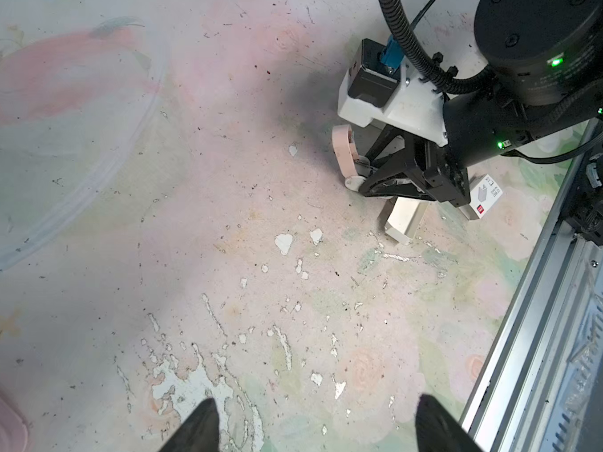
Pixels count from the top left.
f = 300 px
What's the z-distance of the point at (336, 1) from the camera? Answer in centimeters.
approximately 41.4 centimeters
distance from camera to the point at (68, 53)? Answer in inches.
approximately 12.5 inches
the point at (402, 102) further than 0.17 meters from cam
yes
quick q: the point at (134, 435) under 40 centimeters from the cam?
yes
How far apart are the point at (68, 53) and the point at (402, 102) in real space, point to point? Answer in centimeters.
approximately 33.1 centimeters
